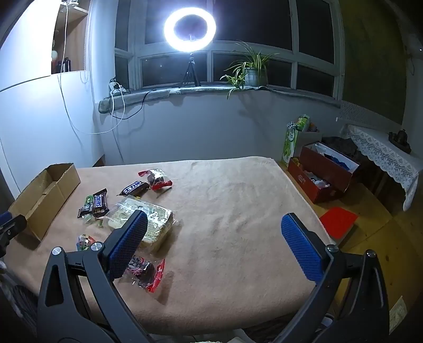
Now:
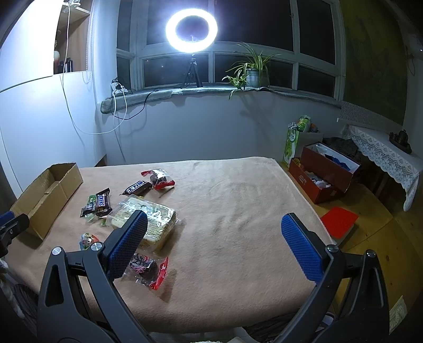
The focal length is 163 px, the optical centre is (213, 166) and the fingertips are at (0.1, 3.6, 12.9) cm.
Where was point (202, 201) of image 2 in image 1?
[199, 202]
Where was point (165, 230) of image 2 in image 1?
[162, 231]
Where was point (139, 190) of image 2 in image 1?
[136, 190]
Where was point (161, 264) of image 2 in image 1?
[157, 266]
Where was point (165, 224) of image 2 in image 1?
[161, 226]
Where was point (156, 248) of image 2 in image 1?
[153, 249]
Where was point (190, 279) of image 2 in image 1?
[187, 281]
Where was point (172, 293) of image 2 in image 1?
[169, 295]
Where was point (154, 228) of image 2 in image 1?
[151, 229]
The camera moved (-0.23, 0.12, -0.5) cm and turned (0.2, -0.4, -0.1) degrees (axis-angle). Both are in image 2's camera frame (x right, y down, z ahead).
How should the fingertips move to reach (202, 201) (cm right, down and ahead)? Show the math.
In image 1: (199, 202)
Lens distortion: small
With the camera's turn undone = (199, 202) rotated by (-0.2, 0.4, 0.1) degrees = (200, 203)
Shift in x = 200 - 202 = -2 px, too small to triangulate
Depth ≈ 33.2 cm
Right of the camera ≈ -2.4 cm
Down from the camera ≈ 7.4 cm
Offset = (right, down, depth) - fingertips = (-2.4, 7.4, 33.2) - (0.1, 3.6, 12.9) = (-2.5, 3.8, 20.3) cm
Between the fingers? no
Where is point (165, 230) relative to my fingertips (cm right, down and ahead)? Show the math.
In image 1: (162, 231)
Lens distortion: small
With the camera's turn undone = (162, 231) rotated by (-0.2, 0.4, 0.1) degrees = (163, 231)
Shift in x = 163 - 165 = -2 px, too small to triangulate
Depth ≈ 23.3 cm
Right of the camera ≈ -7.6 cm
Down from the camera ≈ 10.0 cm
Offset = (right, down, depth) - fingertips = (-7.6, 10.0, 23.3) - (0.1, 3.6, 12.9) = (-7.7, 6.4, 10.4) cm
Between the fingers? no
